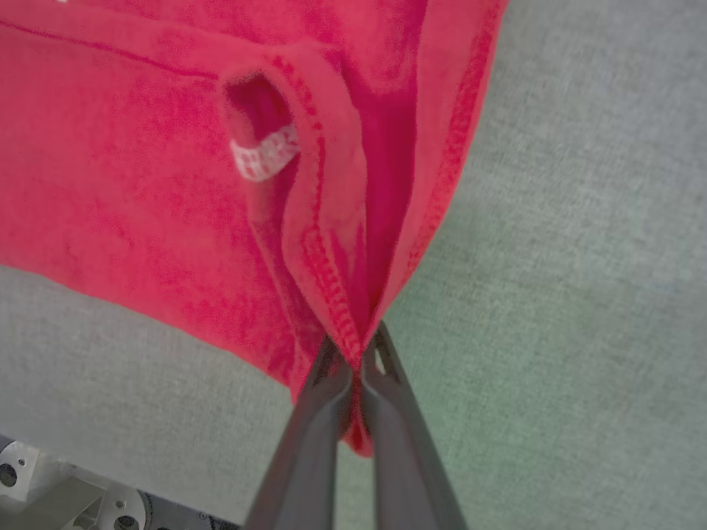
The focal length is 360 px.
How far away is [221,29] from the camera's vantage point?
0.332ft

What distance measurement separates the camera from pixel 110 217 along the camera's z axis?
11.4 centimetres

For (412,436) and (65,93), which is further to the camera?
(65,93)

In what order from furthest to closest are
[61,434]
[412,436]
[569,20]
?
[61,434] → [569,20] → [412,436]

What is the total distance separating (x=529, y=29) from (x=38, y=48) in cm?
14.6

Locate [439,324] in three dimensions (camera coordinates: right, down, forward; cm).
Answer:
(2.7, 1.9, 11.6)

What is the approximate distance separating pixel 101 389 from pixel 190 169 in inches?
3.40

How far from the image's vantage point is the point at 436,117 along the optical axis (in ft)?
0.328

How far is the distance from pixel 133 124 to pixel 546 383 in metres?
0.154

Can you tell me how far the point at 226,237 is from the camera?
4.41 inches

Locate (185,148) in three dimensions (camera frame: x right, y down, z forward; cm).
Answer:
(-5.1, -3.6, 10.9)

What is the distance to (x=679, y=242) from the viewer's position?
0.111 m

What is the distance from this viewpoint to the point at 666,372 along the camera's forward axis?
0.118 meters

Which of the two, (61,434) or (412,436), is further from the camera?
(61,434)

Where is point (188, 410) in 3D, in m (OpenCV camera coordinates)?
(-0.058, 0.052, 0.127)

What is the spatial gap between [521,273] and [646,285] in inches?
1.60

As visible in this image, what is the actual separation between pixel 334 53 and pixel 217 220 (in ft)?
0.195

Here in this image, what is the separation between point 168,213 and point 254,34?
59 mm

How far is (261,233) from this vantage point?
0.362ft

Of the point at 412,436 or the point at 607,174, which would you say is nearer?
the point at 412,436

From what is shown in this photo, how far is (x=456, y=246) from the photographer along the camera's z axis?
11.1cm

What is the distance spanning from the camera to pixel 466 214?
109 millimetres

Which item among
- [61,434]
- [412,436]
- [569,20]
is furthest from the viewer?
[61,434]
